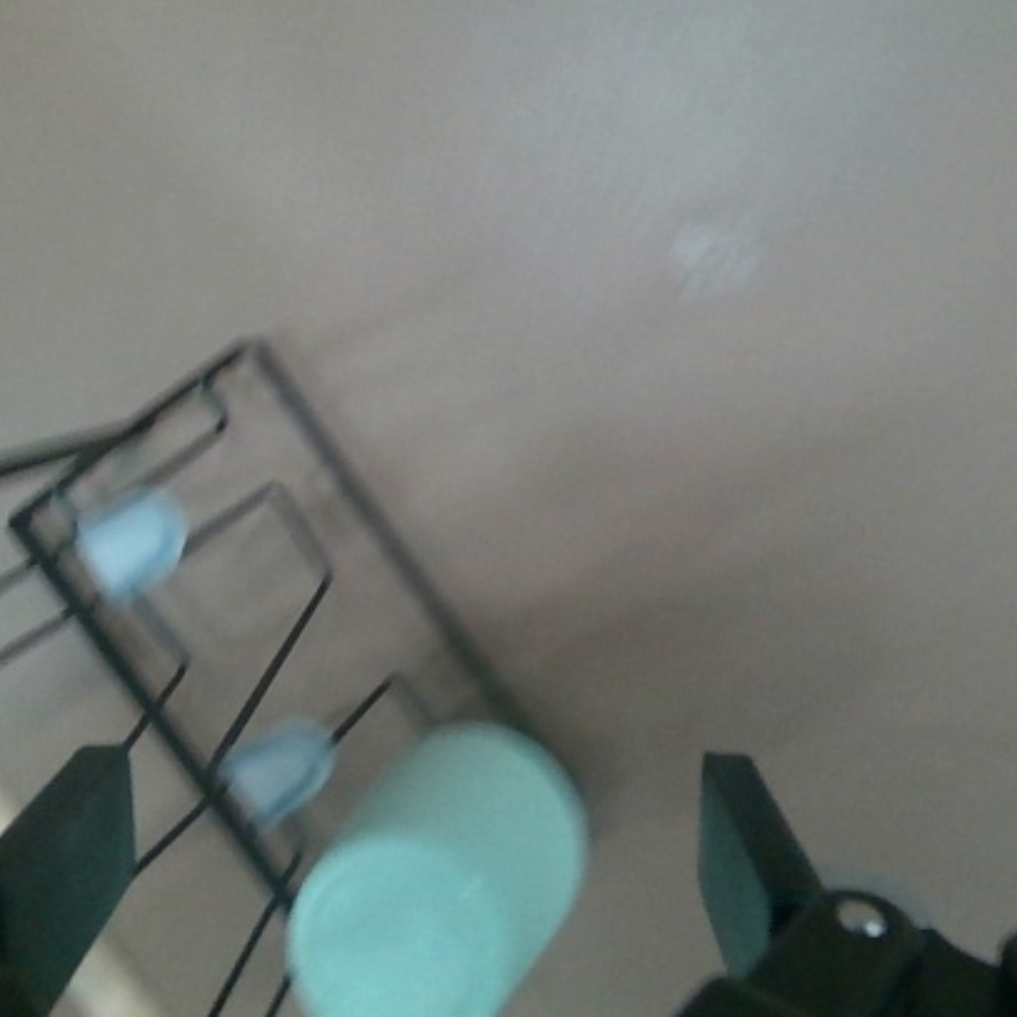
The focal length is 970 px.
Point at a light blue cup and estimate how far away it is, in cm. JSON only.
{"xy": [446, 885], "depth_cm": 23.7}
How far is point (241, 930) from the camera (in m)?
0.416
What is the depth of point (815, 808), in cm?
37.2
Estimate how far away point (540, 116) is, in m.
0.353
